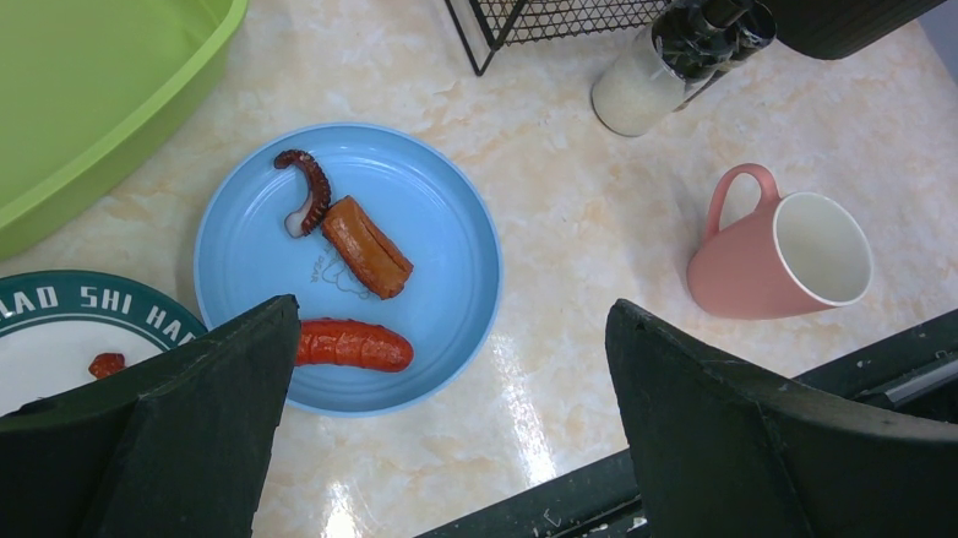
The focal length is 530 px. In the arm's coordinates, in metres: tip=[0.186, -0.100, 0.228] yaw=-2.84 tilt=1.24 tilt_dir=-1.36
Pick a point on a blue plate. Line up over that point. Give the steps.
Blue plate: at (418, 197)
Going straight down, the gripper lands at: (366, 383)
Error right in the picture ~ 0.030 m
Error up in the picture ~ 0.135 m
Picture right, in the arm's axes = (cos(yaw), sin(yaw)) = (cos(-2.84), sin(-2.84)) = (-0.955, -0.297)
Picture up, in the arm's axes = (-sin(yaw), cos(yaw)) = (0.297, -0.955)
Move = error right * picture right + error up * picture up = 0.030 * (-0.955, -0.297) + 0.135 * (0.297, -0.955) = (0.011, -0.138) m
Target = tip + move = (0.186, -0.100) + (0.011, -0.138) = (0.197, -0.238) m
Length of the move = sqrt(0.011**2 + (-0.138)**2) = 0.138 m
Lined up already (within 0.02 m)? 0.138 >= 0.02, so no
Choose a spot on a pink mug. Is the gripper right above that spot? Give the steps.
Pink mug: at (783, 265)
Going straight down, the gripper lands at: (366, 383)
Error right in the picture ~ 0.255 m
Error up in the picture ~ 0.073 m
Picture right, in the arm's axes = (cos(yaw), sin(yaw)) = (cos(-2.84), sin(-2.84)) = (-0.955, -0.297)
Picture up, in the arm's axes = (-sin(yaw), cos(yaw)) = (0.297, -0.955)
Move = error right * picture right + error up * picture up = 0.255 * (-0.955, -0.297) + 0.073 * (0.297, -0.955) = (-0.222, -0.145) m
Target = tip + move = (0.186, -0.100) + (-0.222, -0.145) = (-0.036, -0.245) m
Length of the move = sqrt((-0.222)**2 + (-0.145)**2) = 0.265 m
Lined up (within 0.02 m)? 0.265 >= 0.02, so no
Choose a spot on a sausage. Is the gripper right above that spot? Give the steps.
Sausage: at (346, 342)
Going straight down, the gripper lands at: (366, 383)
Error right in the picture ~ -0.016 m
Error up in the picture ~ 0.023 m
Picture right, in the arm's axes = (cos(yaw), sin(yaw)) = (cos(-2.84), sin(-2.84)) = (-0.955, -0.297)
Picture up, in the arm's axes = (-sin(yaw), cos(yaw)) = (0.297, -0.955)
Move = error right * picture right + error up * picture up = -0.016 * (-0.955, -0.297) + 0.023 * (0.297, -0.955) = (0.022, -0.017) m
Target = tip + move = (0.186, -0.100) + (0.022, -0.017) = (0.208, -0.117) m
Length of the move = sqrt(0.022**2 + (-0.017)**2) = 0.028 m
Lined up (within 0.02 m)? 0.028 >= 0.02, so no
